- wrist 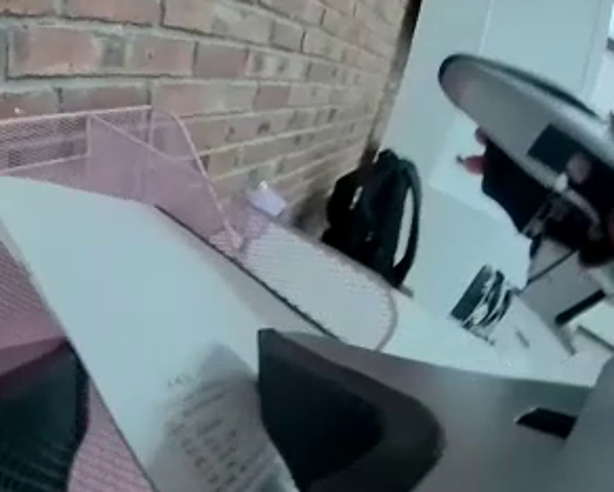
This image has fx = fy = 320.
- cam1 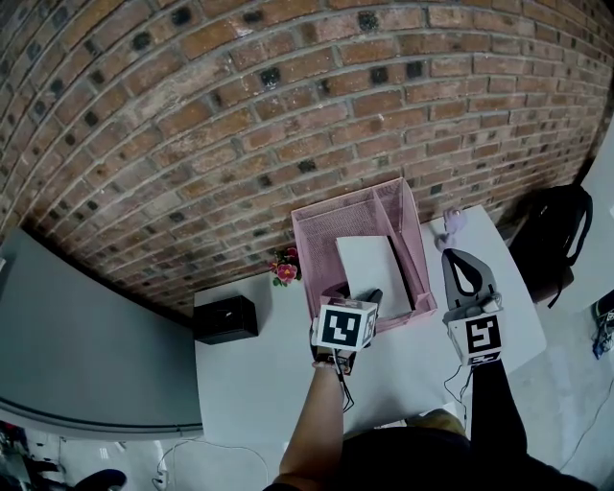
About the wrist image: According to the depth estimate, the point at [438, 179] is one hundred thirty-four centimetres from the camera.
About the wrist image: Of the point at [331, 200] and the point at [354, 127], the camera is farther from the point at [354, 127].
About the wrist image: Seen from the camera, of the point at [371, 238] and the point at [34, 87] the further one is the point at [371, 238].
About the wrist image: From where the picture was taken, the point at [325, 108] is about eighty-two centimetres away.
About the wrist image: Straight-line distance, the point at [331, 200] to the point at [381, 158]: nineteen centimetres.
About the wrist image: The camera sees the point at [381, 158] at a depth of ninety-two centimetres.
